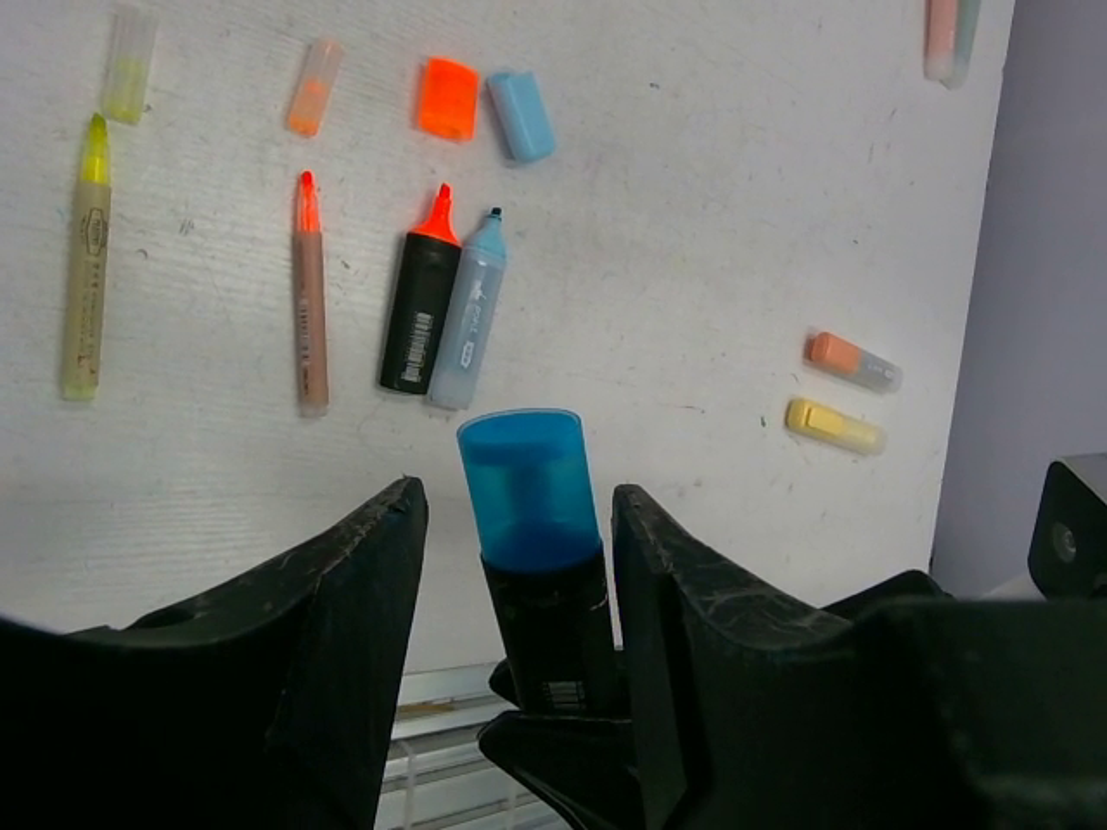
- Distance of the orange cap seen at (832, 353) relative to the blue cap seen at (516, 99)? Report lengths in centimetres.
- 29.9cm
- Would a 5cm slot accommodate the blue highlighter seen at (524, 459) widthwise? Answer yes or no.
- yes
- Between the orange cap seen at (832, 353) and the blue cap seen at (516, 99), which is at greater depth?
- the orange cap
